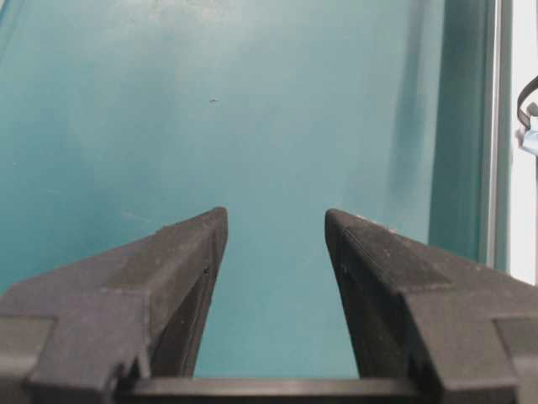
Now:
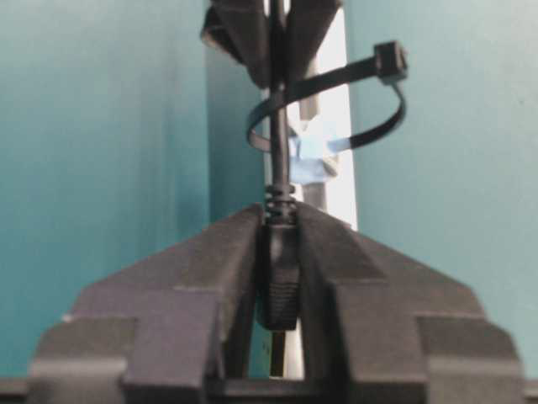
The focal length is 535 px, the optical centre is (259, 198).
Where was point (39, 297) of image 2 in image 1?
[285, 214]
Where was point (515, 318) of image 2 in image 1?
out of view
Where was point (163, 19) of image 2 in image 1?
[410, 23]
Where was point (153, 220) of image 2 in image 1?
[386, 174]
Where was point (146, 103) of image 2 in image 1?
[390, 83]
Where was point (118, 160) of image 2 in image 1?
[363, 121]
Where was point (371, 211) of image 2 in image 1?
out of view
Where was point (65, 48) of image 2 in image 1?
[330, 29]
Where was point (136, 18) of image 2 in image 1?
[389, 18]
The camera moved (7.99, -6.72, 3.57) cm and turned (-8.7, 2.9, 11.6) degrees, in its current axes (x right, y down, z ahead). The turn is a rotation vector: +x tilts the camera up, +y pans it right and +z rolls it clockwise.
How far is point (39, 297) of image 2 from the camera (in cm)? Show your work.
In image 1: (285, 214)
Lens distortion: small
Corrected for the turn = (285, 214) rotated by (8.7, -2.9, -11.6) degrees = (253, 130)
Disparity in x = 253 - 39 = 214 px
Pixels from centre = 253 - 259 = -6 px
Depth = (focal length * move right - pixels from centre * move ahead) / disparity = (535 * 7.99 - (-6) * 3.57) / 214 = (4274.65 - (-21.42)) / 214 = 4296.07 / 214 = 20.1 cm
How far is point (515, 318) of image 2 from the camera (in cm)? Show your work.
In image 1: out of view, so can't triangulate
Depth: about 20.8 cm
